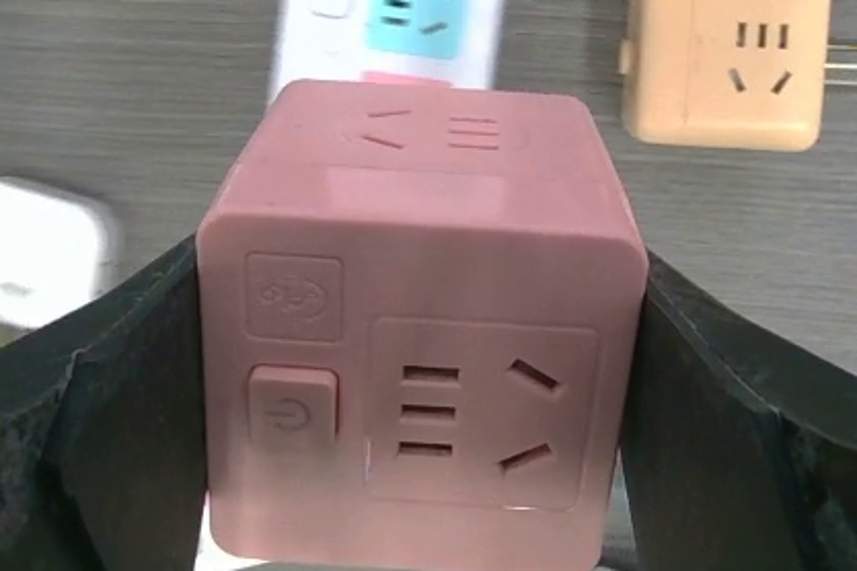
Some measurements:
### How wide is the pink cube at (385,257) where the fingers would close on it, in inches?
2.2 inches or so.

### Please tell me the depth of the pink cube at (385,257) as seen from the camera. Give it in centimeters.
Depth: 11.1 centimeters.

